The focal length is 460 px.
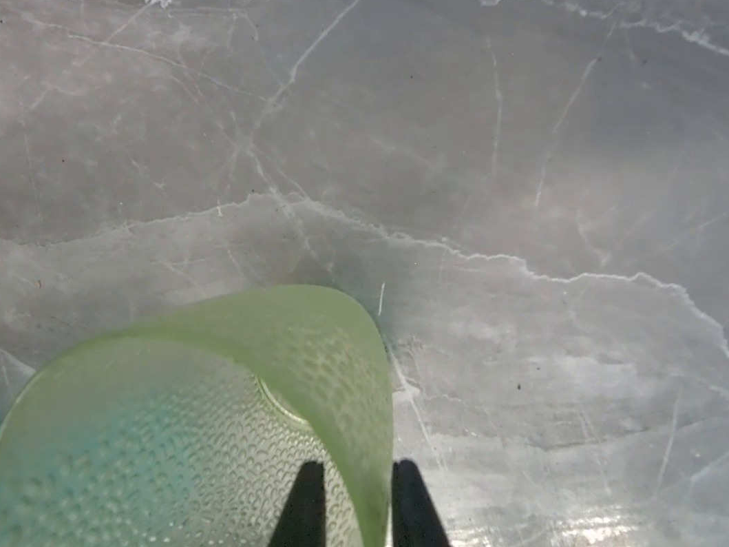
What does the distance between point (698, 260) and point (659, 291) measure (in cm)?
1.5

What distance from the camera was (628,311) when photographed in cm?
15.9

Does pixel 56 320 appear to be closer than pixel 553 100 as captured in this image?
No

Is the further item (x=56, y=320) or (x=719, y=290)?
(x=56, y=320)

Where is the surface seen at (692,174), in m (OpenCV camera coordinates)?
(0.107, -0.031, 0.148)

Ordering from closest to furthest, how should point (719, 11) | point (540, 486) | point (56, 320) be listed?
point (719, 11) < point (540, 486) < point (56, 320)

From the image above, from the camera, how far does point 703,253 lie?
0.152m

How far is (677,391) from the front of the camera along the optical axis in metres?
0.161

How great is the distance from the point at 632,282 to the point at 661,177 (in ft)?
0.111

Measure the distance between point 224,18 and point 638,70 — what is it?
0.148 meters

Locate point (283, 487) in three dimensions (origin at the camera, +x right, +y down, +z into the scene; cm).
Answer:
(-2.4, 5.9, 14.8)

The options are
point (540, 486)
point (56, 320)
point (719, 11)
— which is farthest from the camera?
point (56, 320)

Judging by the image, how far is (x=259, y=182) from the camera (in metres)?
0.176

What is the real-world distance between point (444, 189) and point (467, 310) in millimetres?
42

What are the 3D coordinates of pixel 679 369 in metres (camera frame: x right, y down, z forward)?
(0.106, 0.029, 0.160)

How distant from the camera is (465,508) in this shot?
0.597 feet

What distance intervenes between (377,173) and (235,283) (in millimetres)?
69

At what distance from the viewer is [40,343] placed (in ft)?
0.676

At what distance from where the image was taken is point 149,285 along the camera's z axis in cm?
19.2

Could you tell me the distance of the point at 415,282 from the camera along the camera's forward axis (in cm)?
17.1

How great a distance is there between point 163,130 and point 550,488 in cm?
19.2

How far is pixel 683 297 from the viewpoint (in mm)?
155
